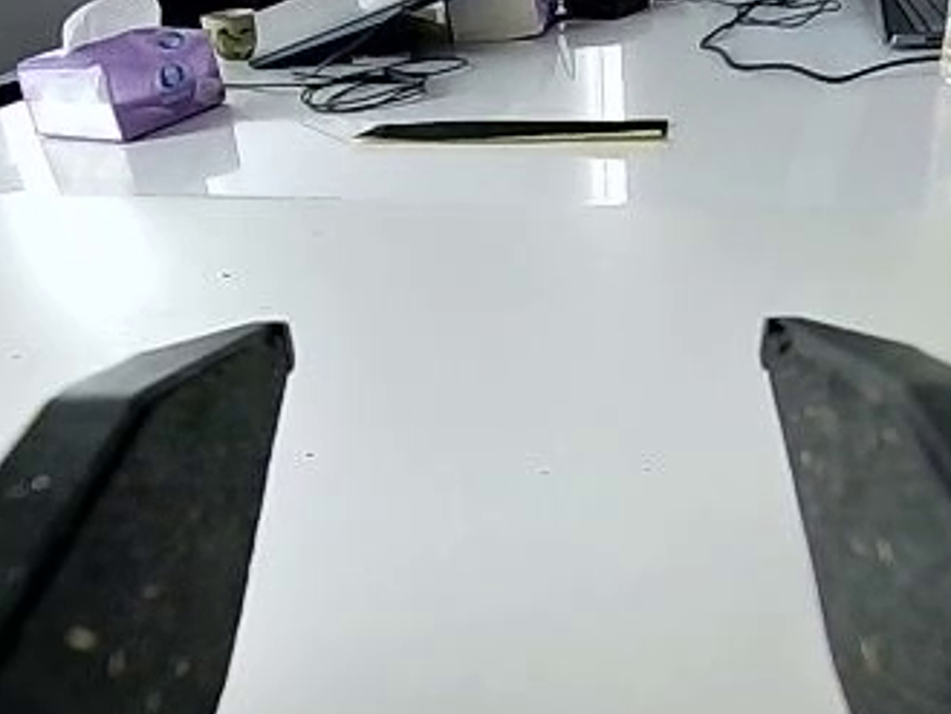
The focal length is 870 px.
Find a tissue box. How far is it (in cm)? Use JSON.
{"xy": [125, 85], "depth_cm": 65.6}
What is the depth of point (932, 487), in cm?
6.5
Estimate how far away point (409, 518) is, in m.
0.27
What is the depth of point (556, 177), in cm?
52.2
